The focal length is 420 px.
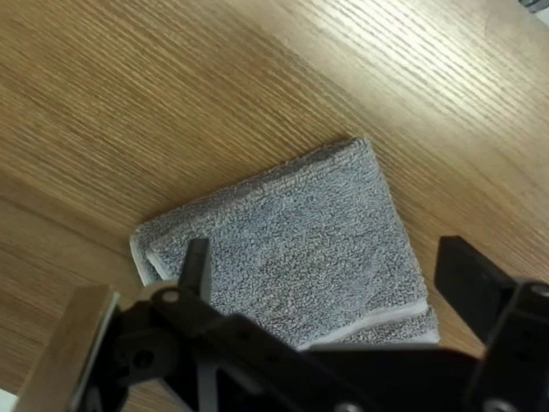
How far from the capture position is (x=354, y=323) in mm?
357

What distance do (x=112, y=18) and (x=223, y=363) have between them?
0.27 meters

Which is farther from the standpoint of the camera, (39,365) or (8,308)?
(8,308)

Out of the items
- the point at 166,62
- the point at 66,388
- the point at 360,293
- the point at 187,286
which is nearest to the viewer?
the point at 66,388

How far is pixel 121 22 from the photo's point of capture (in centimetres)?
28.0

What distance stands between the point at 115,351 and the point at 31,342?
0.30m

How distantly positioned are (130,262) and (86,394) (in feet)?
0.87

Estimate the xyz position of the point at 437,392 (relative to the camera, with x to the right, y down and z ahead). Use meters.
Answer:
(0.032, 0.037, 0.084)

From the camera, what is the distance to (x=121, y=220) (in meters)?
0.32

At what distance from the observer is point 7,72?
283mm

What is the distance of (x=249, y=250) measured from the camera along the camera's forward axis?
0.31m

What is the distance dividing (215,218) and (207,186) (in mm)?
32

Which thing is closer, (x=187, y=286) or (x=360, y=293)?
(x=187, y=286)

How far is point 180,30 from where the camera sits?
284mm

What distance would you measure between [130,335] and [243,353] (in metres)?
0.04

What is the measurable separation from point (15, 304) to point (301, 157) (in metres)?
0.26

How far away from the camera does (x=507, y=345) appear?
8.9 centimetres

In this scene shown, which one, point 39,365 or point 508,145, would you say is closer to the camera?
point 39,365

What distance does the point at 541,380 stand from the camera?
78 millimetres

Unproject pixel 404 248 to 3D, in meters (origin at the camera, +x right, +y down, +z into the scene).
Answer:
(0.102, 0.034, 0.335)

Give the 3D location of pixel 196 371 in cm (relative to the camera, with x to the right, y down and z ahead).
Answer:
(-1.8, 3.9, 9.7)

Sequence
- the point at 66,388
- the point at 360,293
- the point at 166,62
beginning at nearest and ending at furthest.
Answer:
the point at 66,388 → the point at 166,62 → the point at 360,293

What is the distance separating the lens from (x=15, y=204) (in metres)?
0.31
